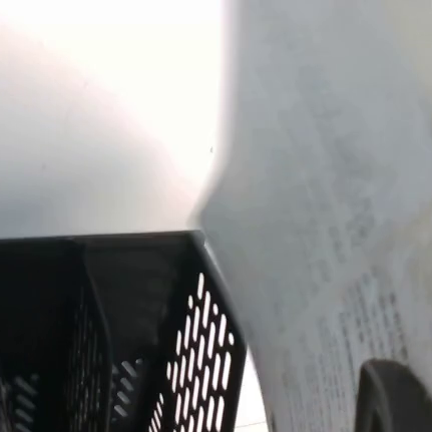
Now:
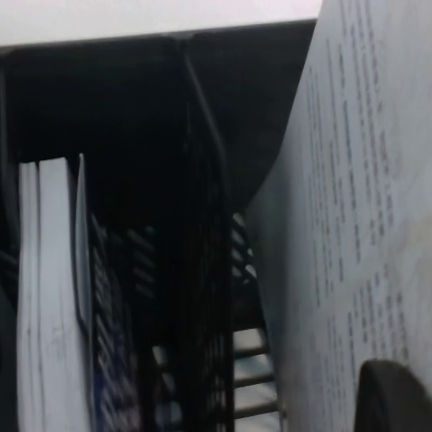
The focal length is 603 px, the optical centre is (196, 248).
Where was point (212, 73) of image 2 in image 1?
[103, 264]
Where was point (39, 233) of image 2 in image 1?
out of view
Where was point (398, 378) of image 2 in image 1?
on the gripper
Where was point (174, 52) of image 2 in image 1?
[75, 249]
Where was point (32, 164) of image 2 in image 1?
out of view
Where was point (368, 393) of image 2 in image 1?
on the gripper
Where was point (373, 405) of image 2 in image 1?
on the gripper
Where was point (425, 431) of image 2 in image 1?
on the gripper
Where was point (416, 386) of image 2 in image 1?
on the gripper
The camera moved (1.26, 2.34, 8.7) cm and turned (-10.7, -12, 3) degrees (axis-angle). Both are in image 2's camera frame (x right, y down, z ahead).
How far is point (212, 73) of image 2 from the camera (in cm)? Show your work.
Same point in image 1: (103, 264)
Lens distortion: small
Without the rotation = (103, 264) rotated by (10.7, 12, -3) degrees = (228, 152)
Parallax in y = 152 - 73 = 79 px
Pixels from centre = 152 - 248 = -96 px
Depth = (focal length * move down - pixels from centre * move ahead) / parallax = (603 * 2.34 - (-96) * 8.7) / 79 = (1411.02 - (-835.2)) / 79 = 2246.22 / 79 = 28.4 cm
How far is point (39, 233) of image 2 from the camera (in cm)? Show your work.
Same point in image 1: out of view, so can't triangulate
Depth by eye: about 22.5 cm
